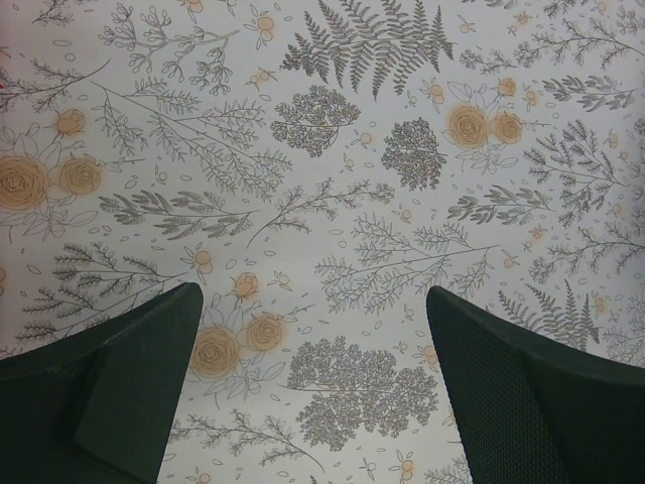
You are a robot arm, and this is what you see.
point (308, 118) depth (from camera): 32.0 centimeters
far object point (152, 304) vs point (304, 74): point (304, 74)
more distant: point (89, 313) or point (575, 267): point (575, 267)
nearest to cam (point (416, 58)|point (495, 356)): point (495, 356)
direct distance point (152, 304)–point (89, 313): 19.9 centimeters
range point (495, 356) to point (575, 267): 34.5 centimeters
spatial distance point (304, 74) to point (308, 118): 3.7 centimeters
